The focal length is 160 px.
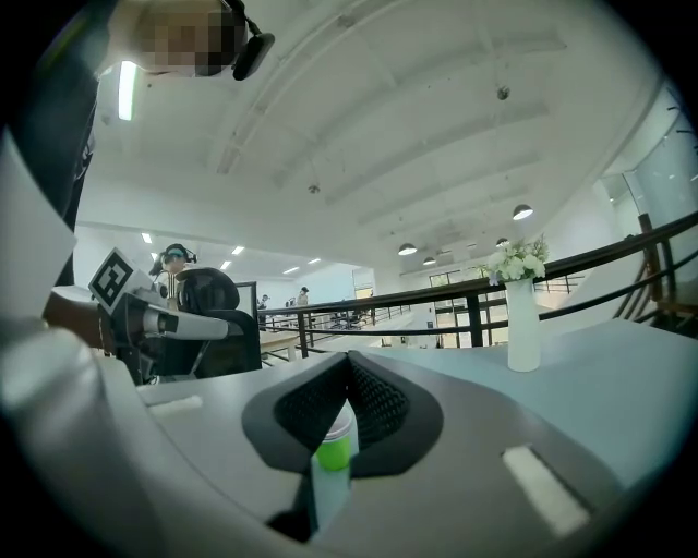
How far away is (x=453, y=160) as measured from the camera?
112.13 inches

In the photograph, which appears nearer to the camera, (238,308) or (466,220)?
(238,308)

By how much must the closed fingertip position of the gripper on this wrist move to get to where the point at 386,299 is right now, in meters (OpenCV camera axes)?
(0.231, 0.109, 0.874)

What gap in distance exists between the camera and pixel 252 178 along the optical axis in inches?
108.61

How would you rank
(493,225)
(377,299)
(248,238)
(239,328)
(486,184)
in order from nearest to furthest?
1. (239,328)
2. (377,299)
3. (248,238)
4. (486,184)
5. (493,225)

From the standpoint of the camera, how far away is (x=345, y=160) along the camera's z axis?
286.6cm

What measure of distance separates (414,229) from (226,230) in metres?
5.290

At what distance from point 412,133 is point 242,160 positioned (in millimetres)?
3010

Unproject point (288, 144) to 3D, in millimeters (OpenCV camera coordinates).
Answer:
(-1014, -2129, 2257)

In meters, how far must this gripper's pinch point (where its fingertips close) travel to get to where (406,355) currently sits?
0.664

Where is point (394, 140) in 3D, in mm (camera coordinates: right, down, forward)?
(804, -2383, 2459)

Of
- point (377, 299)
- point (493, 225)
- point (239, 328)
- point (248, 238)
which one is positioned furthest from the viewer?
point (493, 225)

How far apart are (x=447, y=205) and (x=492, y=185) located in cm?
140.5

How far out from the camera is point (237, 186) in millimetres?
2576

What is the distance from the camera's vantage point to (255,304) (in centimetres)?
120.0

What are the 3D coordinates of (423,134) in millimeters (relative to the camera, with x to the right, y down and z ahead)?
(1329, -2473, 2310)

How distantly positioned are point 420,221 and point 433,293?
16.913ft

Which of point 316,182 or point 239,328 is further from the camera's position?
point 316,182

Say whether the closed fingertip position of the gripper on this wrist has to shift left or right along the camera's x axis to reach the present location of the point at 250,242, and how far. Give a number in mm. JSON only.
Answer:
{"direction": "left", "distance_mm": 1902}

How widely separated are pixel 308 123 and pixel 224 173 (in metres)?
1.726

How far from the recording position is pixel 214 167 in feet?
6.758

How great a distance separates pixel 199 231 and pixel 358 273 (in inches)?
213.10

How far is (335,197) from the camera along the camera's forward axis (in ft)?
13.045

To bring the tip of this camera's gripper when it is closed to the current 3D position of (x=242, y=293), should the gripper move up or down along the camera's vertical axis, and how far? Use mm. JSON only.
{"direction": "down", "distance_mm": 119}

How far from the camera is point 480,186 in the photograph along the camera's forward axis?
345.0 centimetres

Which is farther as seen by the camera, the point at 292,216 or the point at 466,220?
the point at 466,220

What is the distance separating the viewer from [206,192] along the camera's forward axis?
7.102ft
